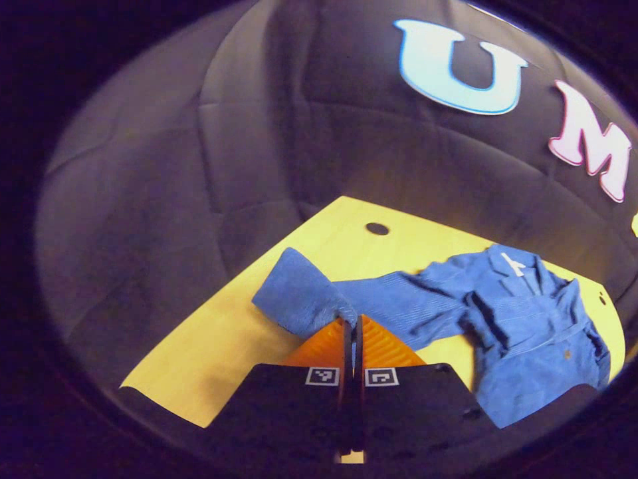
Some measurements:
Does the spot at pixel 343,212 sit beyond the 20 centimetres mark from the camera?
yes
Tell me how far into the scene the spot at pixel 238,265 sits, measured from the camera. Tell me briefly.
55.1 centimetres, roughly.
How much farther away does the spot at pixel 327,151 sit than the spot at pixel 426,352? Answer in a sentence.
I'd say 27.5 centimetres.
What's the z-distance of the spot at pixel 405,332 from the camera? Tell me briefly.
Roughly 18.7 centimetres from the viewpoint.
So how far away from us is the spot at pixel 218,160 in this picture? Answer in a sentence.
It's roughly 41.6 centimetres from the lens.
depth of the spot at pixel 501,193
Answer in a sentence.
It's 30.6 centimetres away.
